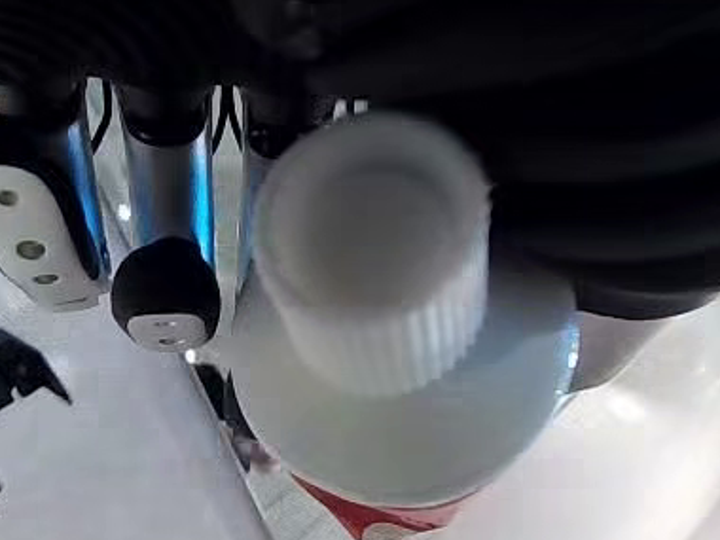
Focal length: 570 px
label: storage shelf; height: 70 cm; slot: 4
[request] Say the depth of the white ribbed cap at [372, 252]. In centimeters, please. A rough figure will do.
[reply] About 6cm.
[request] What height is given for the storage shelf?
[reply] 70 cm
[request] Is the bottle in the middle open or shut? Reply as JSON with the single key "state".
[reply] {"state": "shut"}
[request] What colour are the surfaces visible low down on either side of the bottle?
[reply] White or pale grey
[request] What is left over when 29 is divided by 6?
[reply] 5
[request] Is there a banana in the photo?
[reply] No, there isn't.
